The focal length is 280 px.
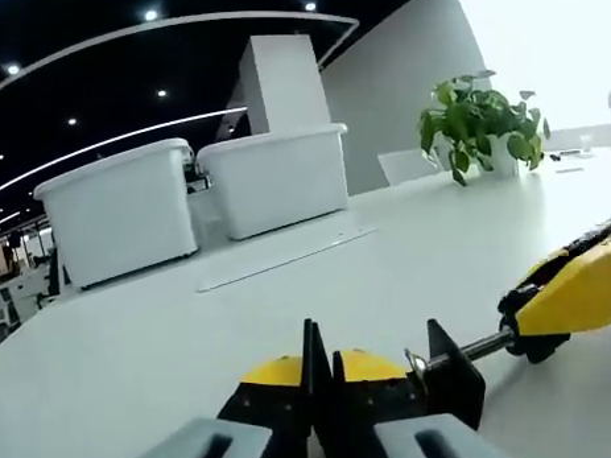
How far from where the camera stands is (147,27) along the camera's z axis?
1.834 m

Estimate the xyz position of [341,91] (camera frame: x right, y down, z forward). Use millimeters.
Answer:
(524, -2104, 3886)

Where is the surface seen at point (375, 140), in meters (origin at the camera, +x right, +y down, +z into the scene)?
(0.927, -1.181, 3.510)

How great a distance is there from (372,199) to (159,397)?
0.783m

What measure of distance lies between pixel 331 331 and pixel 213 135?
587.9cm

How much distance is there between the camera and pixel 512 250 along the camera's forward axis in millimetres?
211

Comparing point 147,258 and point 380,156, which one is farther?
point 380,156

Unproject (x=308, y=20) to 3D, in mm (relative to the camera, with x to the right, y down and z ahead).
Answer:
(-15, -2588, 2762)

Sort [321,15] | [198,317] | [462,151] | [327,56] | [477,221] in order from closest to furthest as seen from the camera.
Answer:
[198,317], [477,221], [462,151], [321,15], [327,56]

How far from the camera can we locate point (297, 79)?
275.0cm

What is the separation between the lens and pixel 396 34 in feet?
8.247

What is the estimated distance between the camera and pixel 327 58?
3.787 metres

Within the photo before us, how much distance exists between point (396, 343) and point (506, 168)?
0.717m

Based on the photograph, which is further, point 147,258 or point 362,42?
point 362,42

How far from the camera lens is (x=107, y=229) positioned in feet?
1.728

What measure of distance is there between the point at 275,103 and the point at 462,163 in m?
2.374

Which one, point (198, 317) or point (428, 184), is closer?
point (198, 317)

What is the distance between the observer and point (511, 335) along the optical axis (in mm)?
84

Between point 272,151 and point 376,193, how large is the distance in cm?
48.5

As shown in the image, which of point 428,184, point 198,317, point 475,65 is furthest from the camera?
point 475,65

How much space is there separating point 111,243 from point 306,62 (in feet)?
9.868

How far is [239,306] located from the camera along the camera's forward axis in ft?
0.880

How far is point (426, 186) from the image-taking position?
2.697 ft
